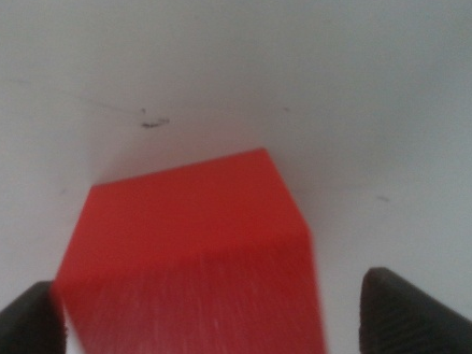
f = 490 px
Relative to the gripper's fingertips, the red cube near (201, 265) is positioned 0.5 cm to the left, 2.1 cm up and 1.6 cm back.
